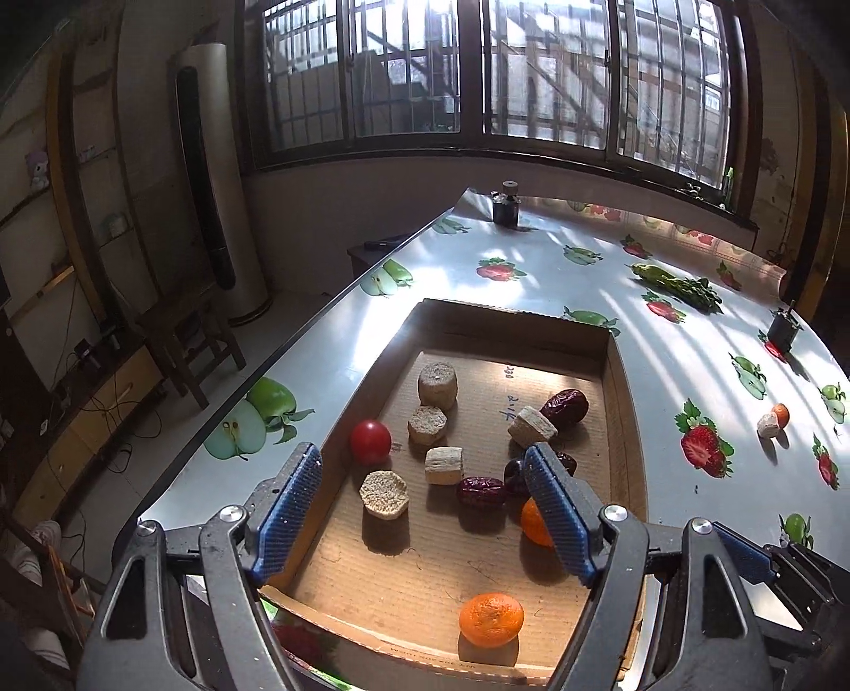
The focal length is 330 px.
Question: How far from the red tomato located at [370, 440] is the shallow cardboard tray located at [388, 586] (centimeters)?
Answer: 9.9 centimeters

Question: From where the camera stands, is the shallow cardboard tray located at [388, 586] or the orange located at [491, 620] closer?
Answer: The orange

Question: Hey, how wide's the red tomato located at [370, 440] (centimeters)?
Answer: 2.9 centimeters

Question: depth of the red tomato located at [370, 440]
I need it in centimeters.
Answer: 21.7 centimeters

